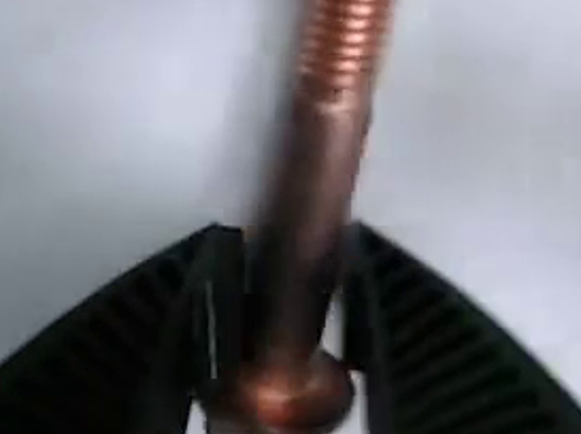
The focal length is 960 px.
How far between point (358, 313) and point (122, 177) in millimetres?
33

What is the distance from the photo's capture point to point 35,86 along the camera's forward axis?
11.1 cm

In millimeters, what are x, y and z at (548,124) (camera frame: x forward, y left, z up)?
(112, -30, 11)

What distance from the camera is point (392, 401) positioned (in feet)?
0.329

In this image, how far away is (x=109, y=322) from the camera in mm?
111

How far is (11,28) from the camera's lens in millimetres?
108

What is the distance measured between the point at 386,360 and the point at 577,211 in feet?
0.105

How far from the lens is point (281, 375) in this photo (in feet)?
0.394

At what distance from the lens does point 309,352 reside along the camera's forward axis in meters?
0.121

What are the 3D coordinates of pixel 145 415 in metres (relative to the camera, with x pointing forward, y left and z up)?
(0.100, 0.015, -0.020)

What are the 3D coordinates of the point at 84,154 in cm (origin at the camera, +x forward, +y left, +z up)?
(11.5, 2.5, 0.8)

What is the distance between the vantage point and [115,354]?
0.352ft

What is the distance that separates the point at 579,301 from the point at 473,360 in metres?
0.026

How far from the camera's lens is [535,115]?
11.2cm

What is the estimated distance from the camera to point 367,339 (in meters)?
0.110

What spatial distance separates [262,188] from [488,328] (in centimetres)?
3.1
